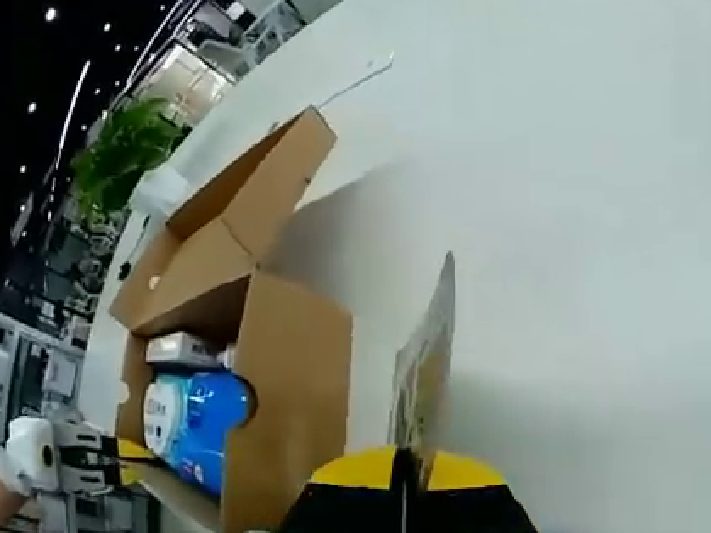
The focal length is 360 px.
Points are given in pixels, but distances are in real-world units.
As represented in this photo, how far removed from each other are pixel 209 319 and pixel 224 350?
60mm

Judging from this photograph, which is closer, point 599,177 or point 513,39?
point 599,177

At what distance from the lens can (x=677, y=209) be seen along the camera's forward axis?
0.137m

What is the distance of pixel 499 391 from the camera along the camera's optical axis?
0.564 ft

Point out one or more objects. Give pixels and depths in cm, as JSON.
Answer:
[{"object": "white table", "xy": [637, 180], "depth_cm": 16.1}]

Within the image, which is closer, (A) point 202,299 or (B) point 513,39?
(A) point 202,299

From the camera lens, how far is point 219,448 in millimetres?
210

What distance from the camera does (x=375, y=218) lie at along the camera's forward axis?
0.298 meters

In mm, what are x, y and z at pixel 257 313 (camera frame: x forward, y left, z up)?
(198, 56, -26)

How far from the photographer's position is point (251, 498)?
6.06 inches

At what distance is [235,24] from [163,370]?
5794 mm

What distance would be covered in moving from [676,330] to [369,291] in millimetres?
207

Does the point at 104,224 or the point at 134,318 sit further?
the point at 104,224

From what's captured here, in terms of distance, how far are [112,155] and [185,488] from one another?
78.4cm

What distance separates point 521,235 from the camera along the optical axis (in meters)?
0.203

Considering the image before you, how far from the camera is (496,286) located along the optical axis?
200mm

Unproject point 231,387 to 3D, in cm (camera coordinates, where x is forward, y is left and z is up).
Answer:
(23.0, 8.8, -8.3)

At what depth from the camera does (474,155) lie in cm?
25.6
